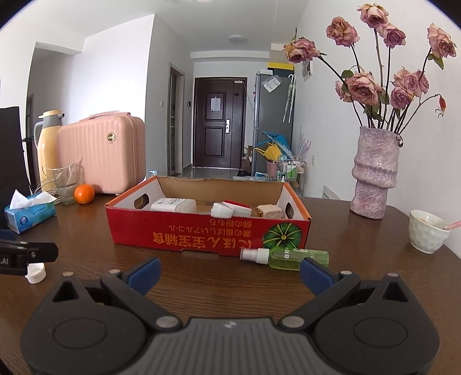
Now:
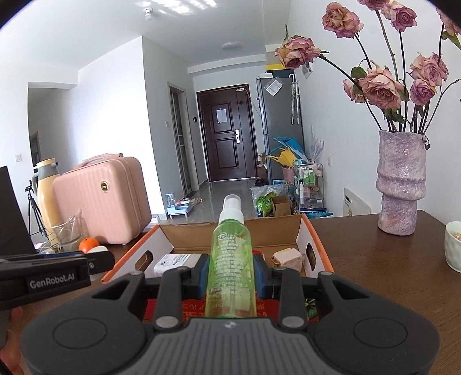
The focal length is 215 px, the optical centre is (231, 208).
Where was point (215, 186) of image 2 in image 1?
[198, 172]
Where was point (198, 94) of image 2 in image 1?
[196, 79]
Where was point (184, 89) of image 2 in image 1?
[184, 73]
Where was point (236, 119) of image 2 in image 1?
[229, 110]
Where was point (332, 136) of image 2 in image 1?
[319, 137]
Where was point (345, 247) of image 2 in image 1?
[319, 217]
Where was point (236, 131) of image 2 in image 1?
[227, 121]
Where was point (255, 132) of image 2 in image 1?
[245, 125]
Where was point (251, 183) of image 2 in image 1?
[233, 174]
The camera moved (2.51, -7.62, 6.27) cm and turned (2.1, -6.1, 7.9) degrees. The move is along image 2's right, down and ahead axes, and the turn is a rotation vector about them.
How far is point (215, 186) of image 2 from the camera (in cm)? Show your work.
In image 1: (198, 172)
Lens distortion: small
With the camera's turn undone = (198, 172) rotated by (-2.1, 6.1, -7.9) degrees = (217, 184)
Parallax in x = 217 - 215 = 2 px, too small to triangulate
Depth by eye ~ 443.2 cm
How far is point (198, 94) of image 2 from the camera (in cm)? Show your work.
In image 1: (196, 79)
Lens distortion: too large to triangulate
Depth by eye ~ 430.6 cm
